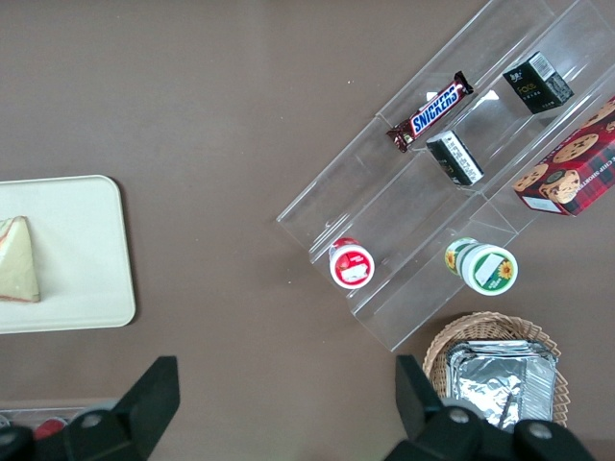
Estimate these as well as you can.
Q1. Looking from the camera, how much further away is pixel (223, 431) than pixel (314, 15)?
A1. 0.105 metres.

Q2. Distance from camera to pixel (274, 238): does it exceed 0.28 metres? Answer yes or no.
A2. Yes.

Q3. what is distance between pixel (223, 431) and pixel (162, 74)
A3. 0.609 metres.

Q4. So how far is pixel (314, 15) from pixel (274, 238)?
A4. 0.347 metres.

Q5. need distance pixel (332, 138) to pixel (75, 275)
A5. 0.484 metres.

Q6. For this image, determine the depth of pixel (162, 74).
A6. 0.591 metres.

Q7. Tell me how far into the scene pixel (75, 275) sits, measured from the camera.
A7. 0.642 metres.

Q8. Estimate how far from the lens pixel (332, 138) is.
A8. 0.603 metres.

